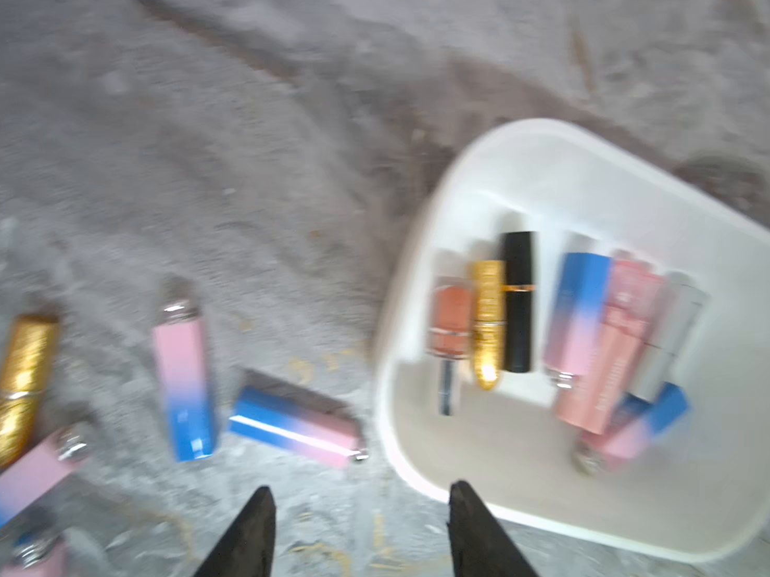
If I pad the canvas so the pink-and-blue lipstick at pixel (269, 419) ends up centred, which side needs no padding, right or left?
right

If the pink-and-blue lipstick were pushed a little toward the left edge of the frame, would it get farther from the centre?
yes

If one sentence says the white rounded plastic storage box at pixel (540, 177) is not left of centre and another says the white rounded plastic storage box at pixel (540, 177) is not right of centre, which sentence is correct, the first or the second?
the first

